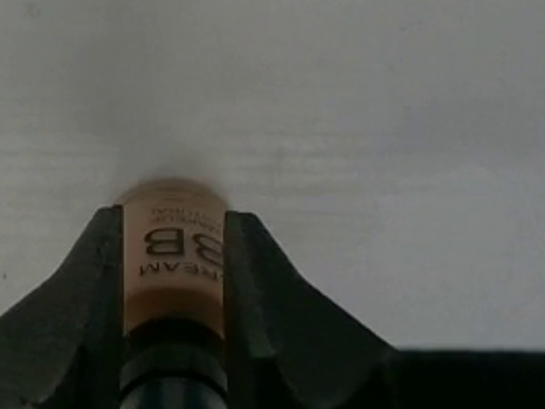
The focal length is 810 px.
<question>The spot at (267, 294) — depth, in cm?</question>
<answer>10.3 centimeters from the camera.</answer>
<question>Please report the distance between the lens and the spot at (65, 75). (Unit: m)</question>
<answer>Approximately 0.183 meters.</answer>
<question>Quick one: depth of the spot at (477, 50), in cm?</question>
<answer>Looks like 19.5 centimeters.</answer>
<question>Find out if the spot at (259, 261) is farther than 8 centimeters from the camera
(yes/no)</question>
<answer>Yes.</answer>
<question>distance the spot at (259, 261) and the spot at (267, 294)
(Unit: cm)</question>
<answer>My estimate is 1.5 centimeters.</answer>
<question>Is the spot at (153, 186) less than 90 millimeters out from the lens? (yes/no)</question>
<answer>No.</answer>
